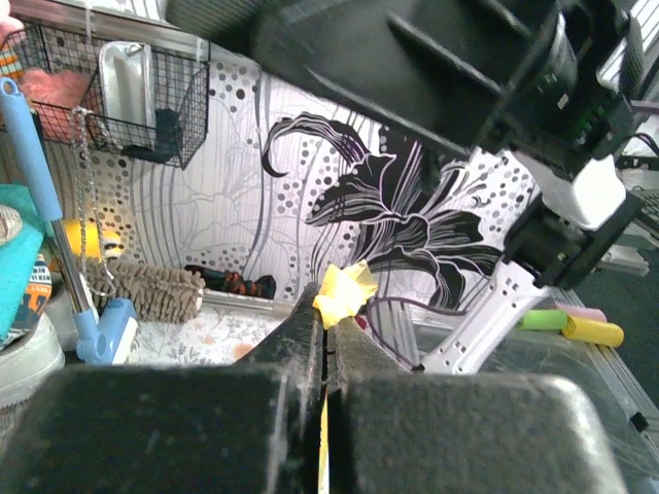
depth check: the spot at pixel (397, 341) beyond the spot at pixel (559, 267)? (Y/N)
Y.
Which one is more distant from the lens: the spot at pixel (236, 346) or the spot at pixel (119, 245)?
The spot at pixel (119, 245).
Give the depth of the spot at pixel (333, 340) relative to the camera.
9.7cm.
The spot at pixel (50, 115) further away than the spot at pixel (490, 183)? (Y/N)
N.
distance the spot at pixel (397, 341) and the spot at pixel (236, 346)
32.3cm.
What is the true 3D distance from the spot at pixel (490, 183) to the spot at pixel (333, 340)?
71.8cm.
